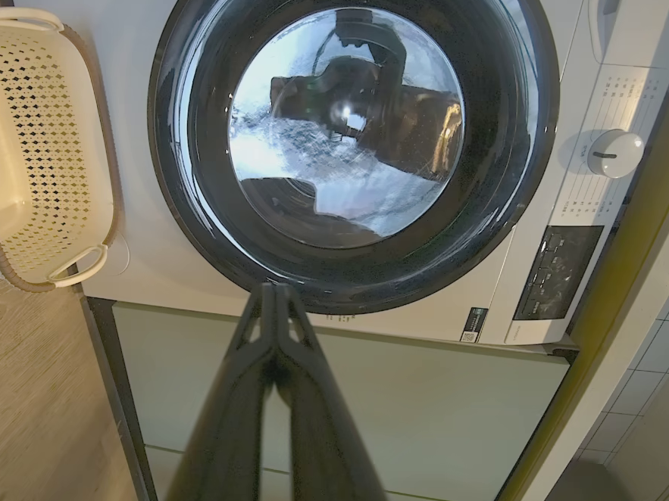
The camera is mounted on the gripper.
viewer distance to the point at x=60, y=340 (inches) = 24.0
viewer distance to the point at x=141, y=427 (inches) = 31.1
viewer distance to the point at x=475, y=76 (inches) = 17.6
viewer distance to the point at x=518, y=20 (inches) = 16.0
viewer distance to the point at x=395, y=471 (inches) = 29.8
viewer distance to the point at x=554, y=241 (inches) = 20.9
